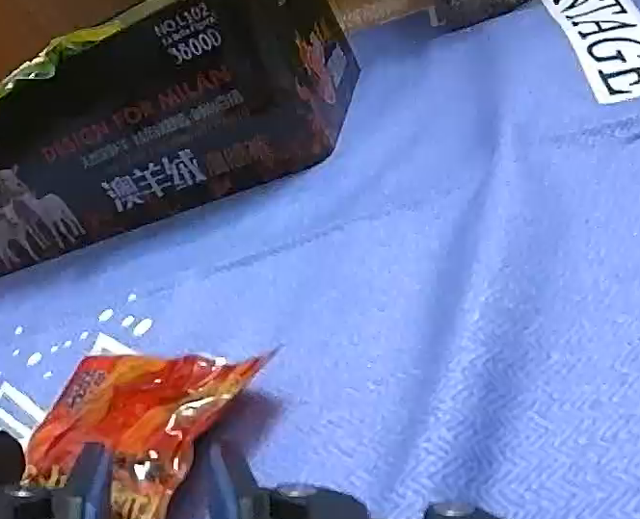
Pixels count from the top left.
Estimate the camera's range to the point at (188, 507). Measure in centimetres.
15.1
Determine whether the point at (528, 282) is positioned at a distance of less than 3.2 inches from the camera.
No.
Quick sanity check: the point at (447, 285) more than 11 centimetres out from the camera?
Yes.
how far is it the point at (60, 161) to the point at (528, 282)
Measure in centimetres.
22.3
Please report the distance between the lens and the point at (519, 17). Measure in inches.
12.1
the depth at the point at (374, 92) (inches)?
12.8
